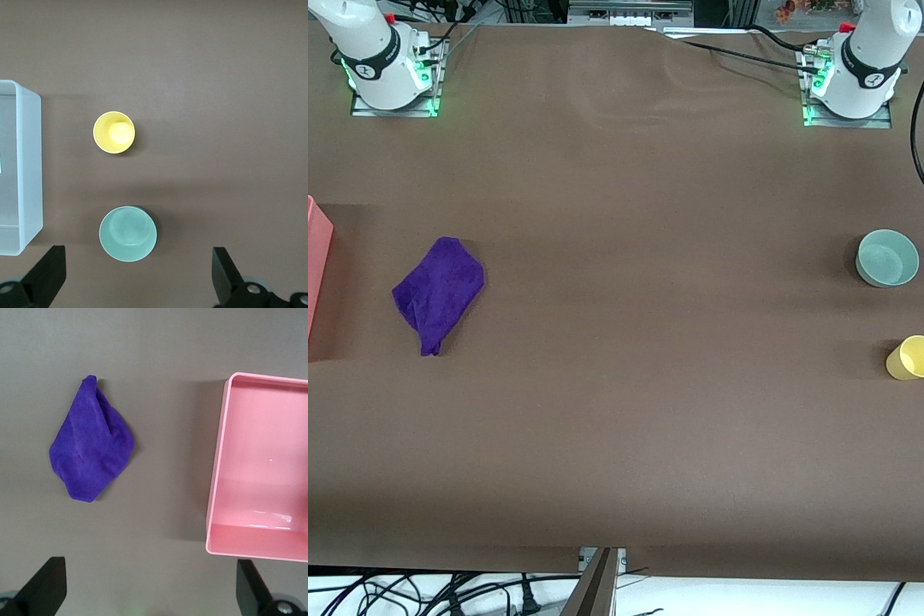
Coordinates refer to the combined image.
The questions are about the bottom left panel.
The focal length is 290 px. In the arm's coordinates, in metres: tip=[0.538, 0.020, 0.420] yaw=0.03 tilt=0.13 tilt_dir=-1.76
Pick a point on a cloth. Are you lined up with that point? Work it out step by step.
Cloth: pixel (90, 444)
Where the gripper would land: (171, 437)
Gap right in the picture ≈ -0.155 m
Gap up in the picture ≈ -0.008 m
Picture right, in the arm's axes = (cos(yaw), sin(yaw)) = (cos(0.03), sin(0.03)) = (1.000, 0.030)
Picture up, in the arm's axes = (-sin(yaw), cos(yaw)) = (-0.030, 1.000)
Move = gap right × picture right + gap up × picture up = -0.155 × (1.000, 0.030) + (-0.008) × (-0.030, 1.000) = (-0.155, -0.013) m
Target = tip + move = (0.538, 0.020) + (-0.155, -0.013) = (0.383, 0.007) m
Length of the move = √((-0.155)² + (-0.013)²) = 0.156 m
Lined up (within 0.02 m)? 0.156 ≥ 0.02, so no
